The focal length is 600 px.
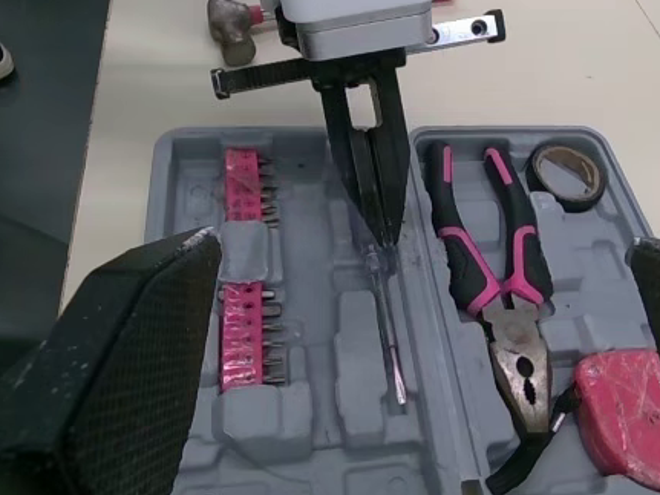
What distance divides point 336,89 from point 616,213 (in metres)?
0.17

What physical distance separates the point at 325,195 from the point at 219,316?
3.34 inches

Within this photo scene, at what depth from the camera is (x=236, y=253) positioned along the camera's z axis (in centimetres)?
27.7

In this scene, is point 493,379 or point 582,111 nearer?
point 493,379

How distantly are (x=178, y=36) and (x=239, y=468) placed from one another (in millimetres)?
275

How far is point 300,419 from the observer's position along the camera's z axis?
0.24 m

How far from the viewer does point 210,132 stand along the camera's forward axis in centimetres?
31.4

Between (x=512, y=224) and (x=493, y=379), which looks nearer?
(x=493, y=379)

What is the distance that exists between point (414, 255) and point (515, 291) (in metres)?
0.05

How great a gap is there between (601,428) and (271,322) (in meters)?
0.14

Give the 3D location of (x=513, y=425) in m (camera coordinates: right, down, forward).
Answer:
(0.077, 0.074, 0.249)

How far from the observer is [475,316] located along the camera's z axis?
0.903ft

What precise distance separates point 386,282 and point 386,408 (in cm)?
5.7

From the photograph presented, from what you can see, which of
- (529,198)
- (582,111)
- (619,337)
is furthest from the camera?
(582,111)

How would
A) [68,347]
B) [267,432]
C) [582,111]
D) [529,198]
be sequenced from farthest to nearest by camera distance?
[582,111] > [529,198] > [267,432] > [68,347]

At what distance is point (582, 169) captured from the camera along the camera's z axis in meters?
0.33

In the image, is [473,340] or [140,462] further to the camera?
[473,340]

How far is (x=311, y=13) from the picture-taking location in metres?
0.18

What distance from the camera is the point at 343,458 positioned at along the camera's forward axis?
0.24m

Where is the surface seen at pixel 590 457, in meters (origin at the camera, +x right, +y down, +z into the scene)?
(0.109, 0.088, 0.247)

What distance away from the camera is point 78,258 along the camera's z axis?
29.4cm

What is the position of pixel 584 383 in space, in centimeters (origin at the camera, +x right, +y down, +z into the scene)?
(10.9, 5.8, 25.1)

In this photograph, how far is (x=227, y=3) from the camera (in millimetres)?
386
